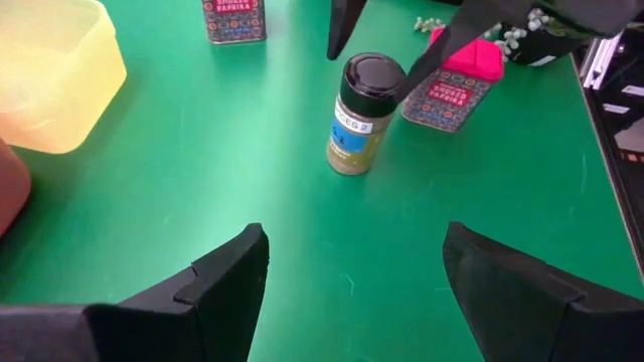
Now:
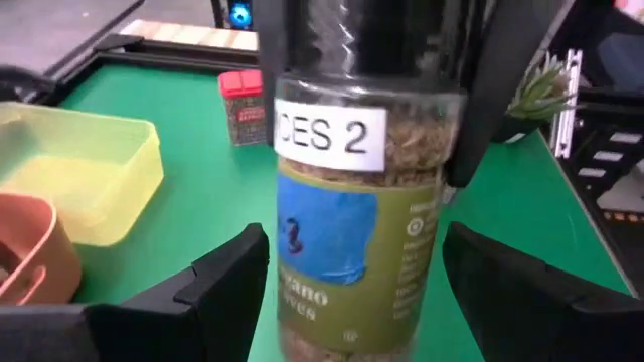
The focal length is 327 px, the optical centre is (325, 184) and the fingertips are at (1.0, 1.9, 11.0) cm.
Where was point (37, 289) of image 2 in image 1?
out of view
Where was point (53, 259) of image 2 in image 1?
out of view
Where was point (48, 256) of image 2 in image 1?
out of view
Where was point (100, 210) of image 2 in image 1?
[44, 109]
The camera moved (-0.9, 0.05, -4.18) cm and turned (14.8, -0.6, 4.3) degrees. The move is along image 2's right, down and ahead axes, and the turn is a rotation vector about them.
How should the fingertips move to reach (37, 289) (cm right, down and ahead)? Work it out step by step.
In image 1: out of view, so can't triangulate
Estimated depth ≈ 23.3 cm
Right of the camera ≈ -20.8 cm
Down from the camera ≈ 7.6 cm
Offset = (right, down, depth) − fingertips = (-20.8, 7.6, 23.3) − (1.0, 1.9, 11.0) = (-21.8, 5.7, 12.3) cm
Between the fingers? no
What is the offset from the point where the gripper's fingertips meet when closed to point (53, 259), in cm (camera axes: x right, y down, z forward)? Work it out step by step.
In image 1: out of view, so can't triangulate
Estimated depth ≈ 24.3 cm
Right of the camera ≈ -20.5 cm
Down from the camera ≈ 5.7 cm
Offset = (right, down, depth) − fingertips = (-20.5, 5.7, 24.3) − (1.0, 1.9, 11.0) = (-21.5, 3.8, 13.3) cm
Between the fingers? no
